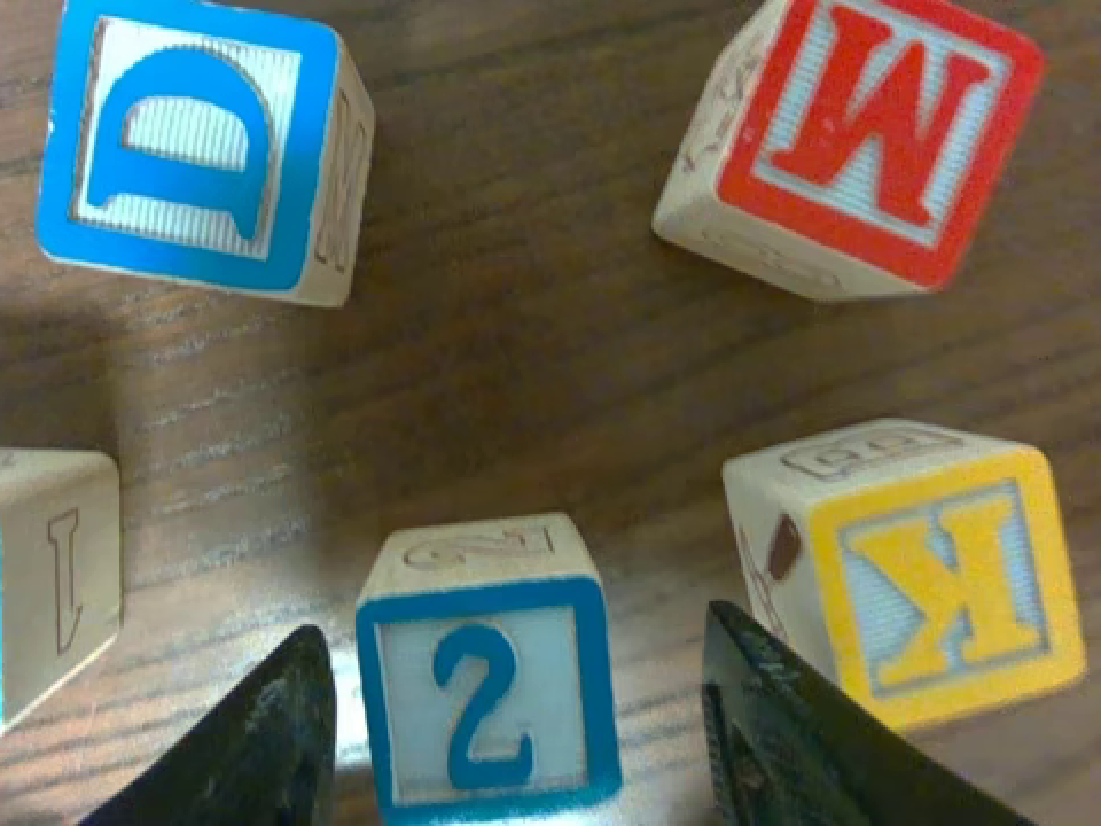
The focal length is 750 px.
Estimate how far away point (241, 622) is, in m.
0.12
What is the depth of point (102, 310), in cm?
11.3
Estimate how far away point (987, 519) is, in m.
0.09
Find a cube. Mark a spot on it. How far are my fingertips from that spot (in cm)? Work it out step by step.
Where the fingertips would meet: pixel (493, 683), depth ~ 9.5 cm
Cube: pixel (480, 618), depth ~ 8.7 cm
Ahead = object depth - fingertip depth = 8.7 - 9.5 = -0.8 cm
Right of the fingertips ~ -0.2 cm
Down from the fingertips ~ -1.0 cm
Distance = sqrt(ahead**2 + right**2 + down**2) = sqrt((-0.8)**2 + (-0.2)**2 + (-1.0)**2) = 1.3 cm
